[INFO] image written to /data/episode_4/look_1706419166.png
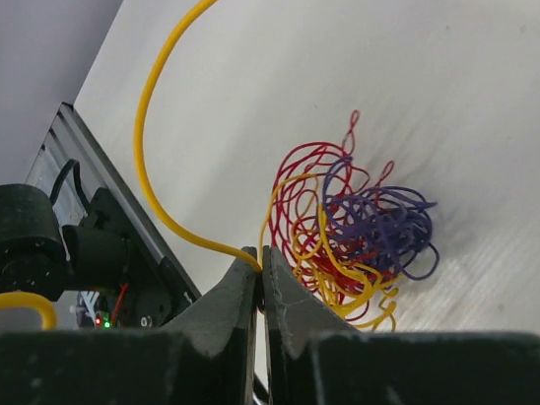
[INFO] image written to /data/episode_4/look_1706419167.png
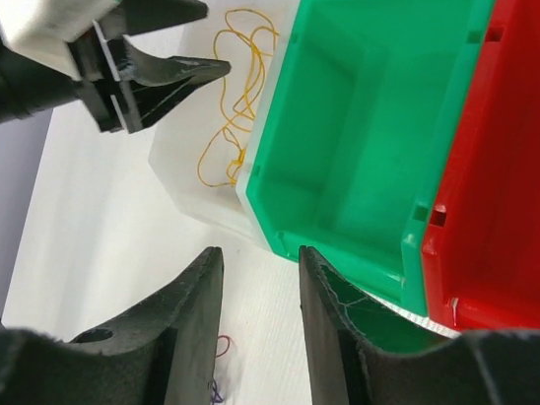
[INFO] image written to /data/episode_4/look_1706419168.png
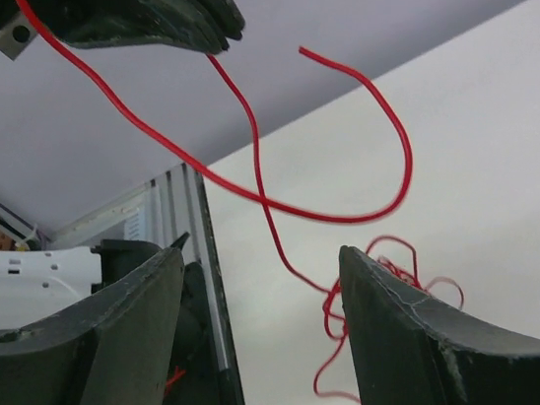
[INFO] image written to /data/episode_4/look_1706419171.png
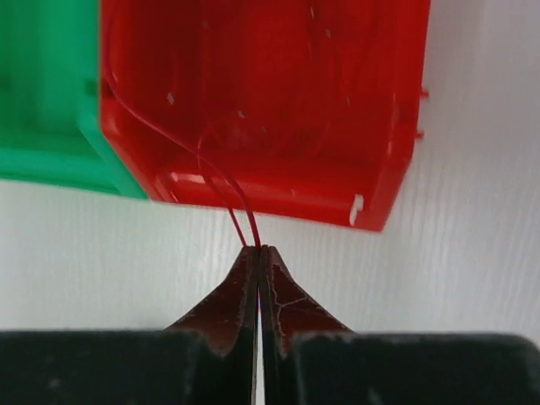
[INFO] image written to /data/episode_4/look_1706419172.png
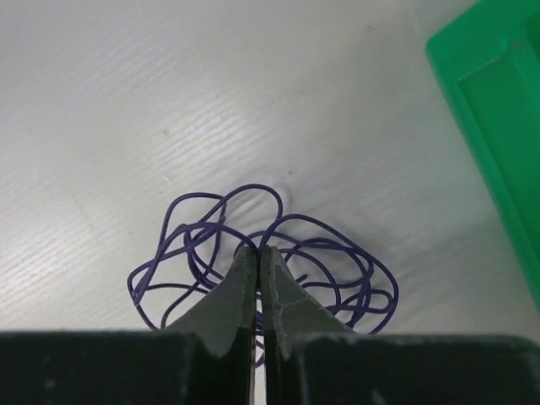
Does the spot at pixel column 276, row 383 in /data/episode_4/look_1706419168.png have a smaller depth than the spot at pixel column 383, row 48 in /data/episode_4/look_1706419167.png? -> no
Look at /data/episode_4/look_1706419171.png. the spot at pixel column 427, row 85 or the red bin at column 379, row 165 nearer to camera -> the red bin at column 379, row 165
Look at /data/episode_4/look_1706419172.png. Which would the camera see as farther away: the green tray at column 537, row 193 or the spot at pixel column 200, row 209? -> the spot at pixel column 200, row 209
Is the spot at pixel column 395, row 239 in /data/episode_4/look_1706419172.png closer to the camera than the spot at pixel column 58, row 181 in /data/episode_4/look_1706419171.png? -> yes
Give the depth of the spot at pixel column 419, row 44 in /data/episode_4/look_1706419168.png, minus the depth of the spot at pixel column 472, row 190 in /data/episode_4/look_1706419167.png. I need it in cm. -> 43.8 cm
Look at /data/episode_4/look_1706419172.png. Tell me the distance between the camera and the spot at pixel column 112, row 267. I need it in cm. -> 20.9 cm
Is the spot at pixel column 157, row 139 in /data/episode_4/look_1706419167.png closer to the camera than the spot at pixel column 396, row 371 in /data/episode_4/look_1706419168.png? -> no
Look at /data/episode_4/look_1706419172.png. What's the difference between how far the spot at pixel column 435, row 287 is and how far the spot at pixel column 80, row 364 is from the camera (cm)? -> 13.5 cm
